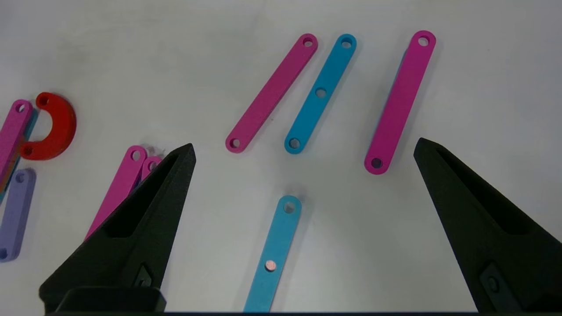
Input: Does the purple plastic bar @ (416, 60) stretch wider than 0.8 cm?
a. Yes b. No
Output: a
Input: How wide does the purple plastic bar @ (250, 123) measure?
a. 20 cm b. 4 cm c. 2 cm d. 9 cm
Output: c
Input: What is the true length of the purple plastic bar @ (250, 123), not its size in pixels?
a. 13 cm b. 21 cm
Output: a
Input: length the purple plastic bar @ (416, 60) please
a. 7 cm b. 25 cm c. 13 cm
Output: c
